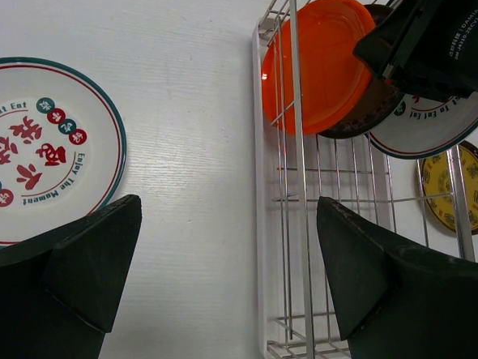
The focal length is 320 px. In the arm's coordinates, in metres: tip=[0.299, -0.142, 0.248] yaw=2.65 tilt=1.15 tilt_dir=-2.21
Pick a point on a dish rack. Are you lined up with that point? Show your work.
Dish rack: at (310, 334)
Where the gripper would land if lowered vertically: (172, 228)
Offset right in the image ≈ 0.102 m
Offset up in the image ≈ -0.091 m
Image right, in the arm's axes = (cos(yaw), sin(yaw)) = (cos(2.65), sin(2.65)) = (-0.882, 0.472)
Image up, in the arm's axes = (-sin(yaw), cos(yaw)) = (-0.472, -0.882)
Move = offset right * image right + offset up * image up = 0.102 * (-0.882, 0.472) + (-0.091) * (-0.472, -0.882) = (-0.047, 0.128) m
Goal = tip + move = (0.299, -0.142) + (-0.047, 0.128) = (0.252, -0.014) m
Distance to move = sqrt((-0.047)^2 + 0.128^2) = 0.136 m
Lined up (within 0.02 m)? 0.136 >= 0.02, so no
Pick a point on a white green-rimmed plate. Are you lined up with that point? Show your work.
White green-rimmed plate: at (56, 135)
Where the gripper would land if lowered vertically: (172, 228)
Offset right in the image ≈ -0.132 m
Offset up in the image ≈ 0.097 m
Image right, in the arm's axes = (cos(yaw), sin(yaw)) = (cos(2.65), sin(2.65)) = (-0.882, 0.472)
Image up, in the arm's axes = (-sin(yaw), cos(yaw)) = (-0.472, -0.882)
Move = offset right * image right + offset up * image up = -0.132 * (-0.882, 0.472) + 0.097 * (-0.472, -0.882) = (0.071, -0.148) m
Goal = tip + move = (0.299, -0.142) + (0.071, -0.148) = (0.370, -0.290) m
Distance to move = sqrt(0.071^2 + (-0.148)^2) = 0.164 m
Lined up (within 0.02 m)? 0.164 >= 0.02, so no
